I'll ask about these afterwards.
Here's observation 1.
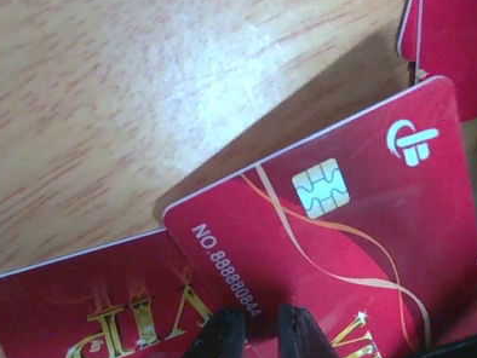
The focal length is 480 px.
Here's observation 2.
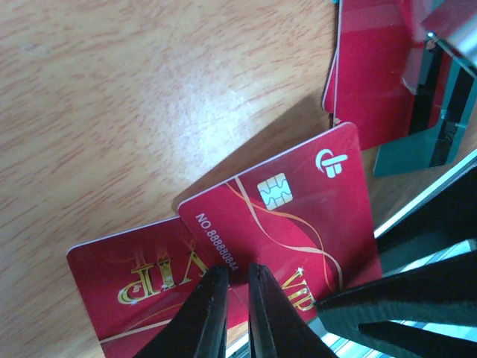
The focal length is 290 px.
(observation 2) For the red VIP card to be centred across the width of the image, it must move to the right.
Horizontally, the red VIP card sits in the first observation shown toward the left.
